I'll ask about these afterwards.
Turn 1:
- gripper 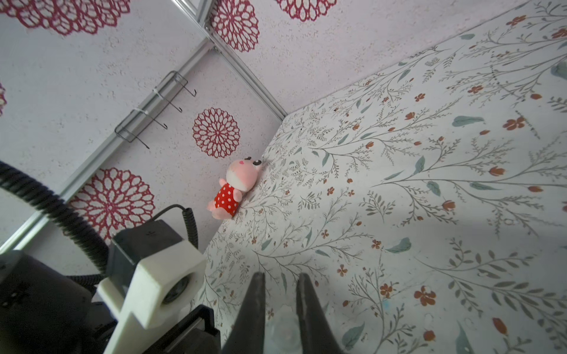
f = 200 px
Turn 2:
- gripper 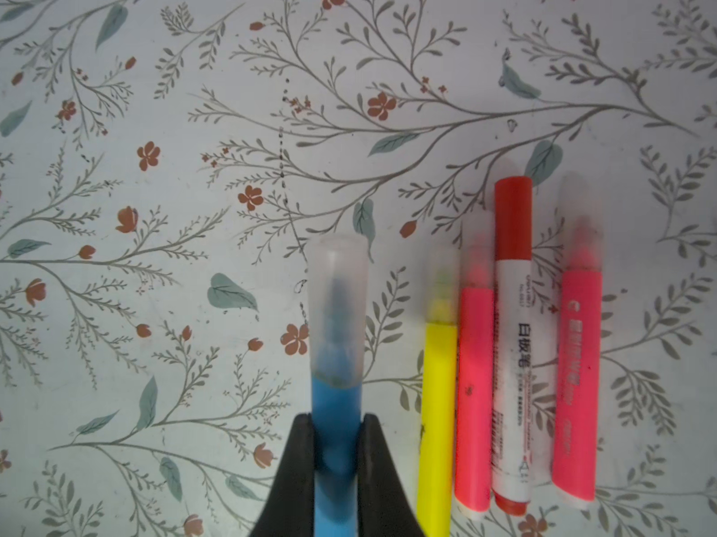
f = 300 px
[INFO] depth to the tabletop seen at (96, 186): 17.9 cm.
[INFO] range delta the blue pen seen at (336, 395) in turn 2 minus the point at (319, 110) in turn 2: -9.6 cm.
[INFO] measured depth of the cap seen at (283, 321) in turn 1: 6.5 cm.
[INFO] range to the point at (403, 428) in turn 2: 15.9 cm.
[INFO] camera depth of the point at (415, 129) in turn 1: 30.6 cm.
